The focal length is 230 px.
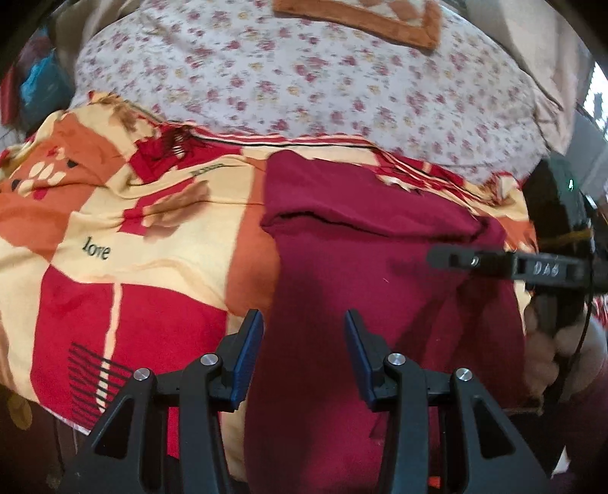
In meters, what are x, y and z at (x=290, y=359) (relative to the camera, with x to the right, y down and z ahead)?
(-0.011, 0.082, 0.173)

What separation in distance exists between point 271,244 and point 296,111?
12.53 inches

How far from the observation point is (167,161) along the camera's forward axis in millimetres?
341

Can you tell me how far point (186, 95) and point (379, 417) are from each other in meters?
0.597

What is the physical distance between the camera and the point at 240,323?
0.187 meters

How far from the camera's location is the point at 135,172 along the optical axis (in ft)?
0.984

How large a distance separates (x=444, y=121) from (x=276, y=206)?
51.0cm

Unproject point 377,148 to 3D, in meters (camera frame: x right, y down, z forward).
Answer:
(0.156, -0.228, 0.445)

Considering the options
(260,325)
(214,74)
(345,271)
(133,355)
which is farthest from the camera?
(214,74)

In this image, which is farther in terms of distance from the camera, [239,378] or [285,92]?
[285,92]

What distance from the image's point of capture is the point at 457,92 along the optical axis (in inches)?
15.96

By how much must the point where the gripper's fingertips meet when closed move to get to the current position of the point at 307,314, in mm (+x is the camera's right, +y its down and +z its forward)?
(3, 16, 65)

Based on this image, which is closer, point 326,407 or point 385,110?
point 326,407

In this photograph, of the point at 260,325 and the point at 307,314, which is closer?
the point at 260,325

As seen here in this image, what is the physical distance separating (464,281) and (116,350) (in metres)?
0.396

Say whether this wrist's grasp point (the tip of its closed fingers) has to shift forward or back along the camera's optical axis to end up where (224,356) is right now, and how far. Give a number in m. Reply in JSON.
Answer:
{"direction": "back", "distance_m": 0.052}

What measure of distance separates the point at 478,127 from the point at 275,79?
564 mm

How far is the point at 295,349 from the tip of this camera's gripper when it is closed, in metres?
0.063

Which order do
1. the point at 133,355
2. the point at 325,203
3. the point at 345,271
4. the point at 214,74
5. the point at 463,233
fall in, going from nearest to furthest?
1. the point at 133,355
2. the point at 345,271
3. the point at 325,203
4. the point at 463,233
5. the point at 214,74

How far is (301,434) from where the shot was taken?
0.459 feet

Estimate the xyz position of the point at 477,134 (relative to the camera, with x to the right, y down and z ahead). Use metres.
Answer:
(0.487, -0.339, 0.457)

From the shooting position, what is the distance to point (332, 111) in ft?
1.348

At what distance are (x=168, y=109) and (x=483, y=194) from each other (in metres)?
0.808

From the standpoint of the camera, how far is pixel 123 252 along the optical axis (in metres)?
0.218

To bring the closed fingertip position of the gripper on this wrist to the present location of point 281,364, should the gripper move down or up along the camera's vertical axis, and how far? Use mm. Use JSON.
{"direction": "down", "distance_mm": 51}

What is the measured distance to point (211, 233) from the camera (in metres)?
0.243

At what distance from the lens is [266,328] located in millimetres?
185
